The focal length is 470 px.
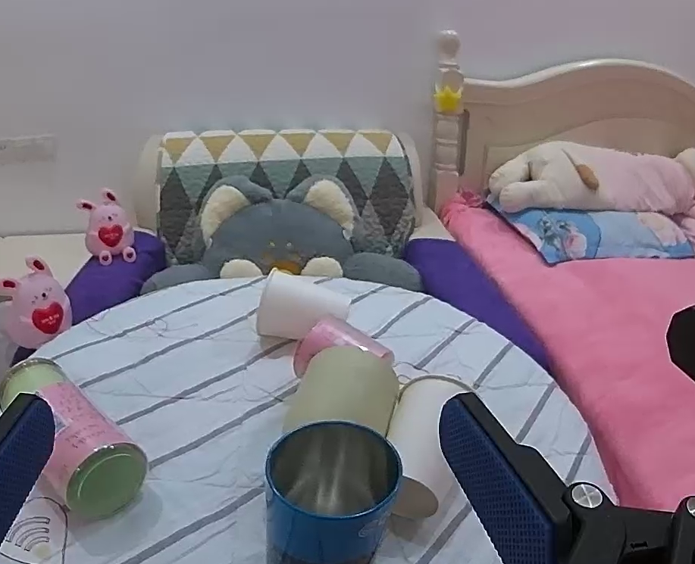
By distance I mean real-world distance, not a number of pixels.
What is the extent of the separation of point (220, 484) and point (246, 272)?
72.0 centimetres

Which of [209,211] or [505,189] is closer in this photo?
[209,211]

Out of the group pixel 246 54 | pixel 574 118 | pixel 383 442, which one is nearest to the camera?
pixel 383 442

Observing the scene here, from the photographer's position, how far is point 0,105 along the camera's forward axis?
109.1cm

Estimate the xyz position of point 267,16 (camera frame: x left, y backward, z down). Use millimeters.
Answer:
(186, -1113, -722)

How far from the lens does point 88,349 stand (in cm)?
43.1

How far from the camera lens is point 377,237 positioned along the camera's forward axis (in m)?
1.17

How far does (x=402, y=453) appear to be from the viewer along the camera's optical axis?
0.29m

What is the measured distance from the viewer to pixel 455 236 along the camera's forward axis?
1.23 meters

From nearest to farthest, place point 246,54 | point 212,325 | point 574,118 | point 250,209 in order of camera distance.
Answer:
1. point 212,325
2. point 250,209
3. point 246,54
4. point 574,118

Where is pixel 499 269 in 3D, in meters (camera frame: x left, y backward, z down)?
(-0.349, -1.027, -0.024)

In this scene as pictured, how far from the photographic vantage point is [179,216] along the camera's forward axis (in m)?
1.10

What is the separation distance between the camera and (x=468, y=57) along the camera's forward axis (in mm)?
1232

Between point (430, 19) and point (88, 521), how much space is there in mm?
1354

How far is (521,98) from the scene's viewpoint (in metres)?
1.27

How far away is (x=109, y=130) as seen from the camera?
1.20m

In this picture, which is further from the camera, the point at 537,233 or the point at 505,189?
the point at 505,189

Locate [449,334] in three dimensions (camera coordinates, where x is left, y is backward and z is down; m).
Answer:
(-0.115, -0.512, 0.058)

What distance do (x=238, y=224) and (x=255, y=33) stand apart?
558 mm

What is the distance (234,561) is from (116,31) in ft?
4.36

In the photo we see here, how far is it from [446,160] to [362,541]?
1262 mm

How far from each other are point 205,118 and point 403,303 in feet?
3.09

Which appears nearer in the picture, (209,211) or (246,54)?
(209,211)
